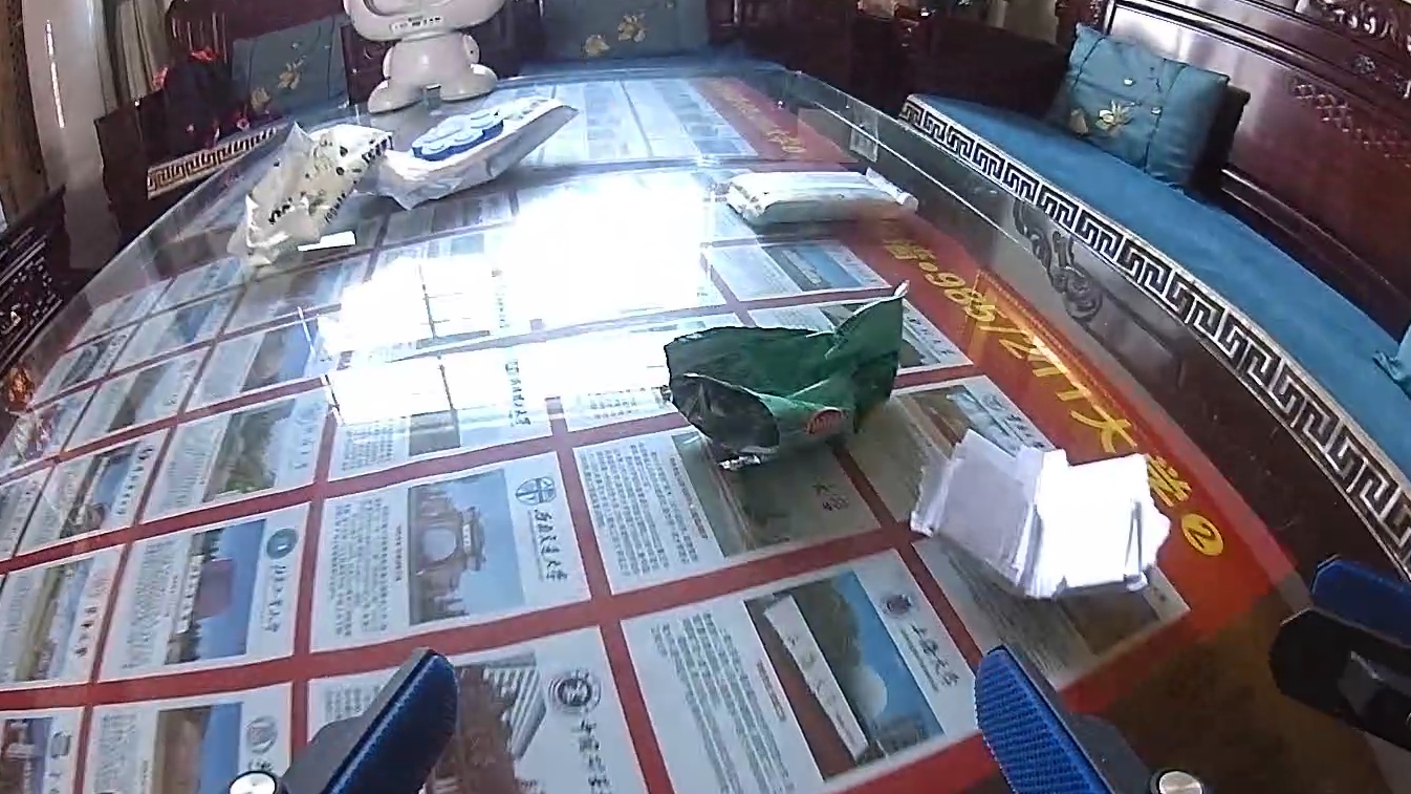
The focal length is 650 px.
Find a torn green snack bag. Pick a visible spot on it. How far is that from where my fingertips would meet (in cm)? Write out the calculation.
Where the fingertips would meet: at (716, 641), depth ≈ 13.1 cm
Torn green snack bag: at (763, 390), depth ≈ 24.7 cm
Ahead = object depth − fingertip depth = 24.7 − 13.1 = 11.6 cm
Right of the fingertips ≈ 1.8 cm
Down from the fingertips ≈ -6.6 cm
Total distance = √(ahead² + right² + down²) = √(11.6² + 1.8² + (-6.6)²) = 13.5 cm
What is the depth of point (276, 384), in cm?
27.6
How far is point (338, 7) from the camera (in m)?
1.35
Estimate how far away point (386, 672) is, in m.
0.17
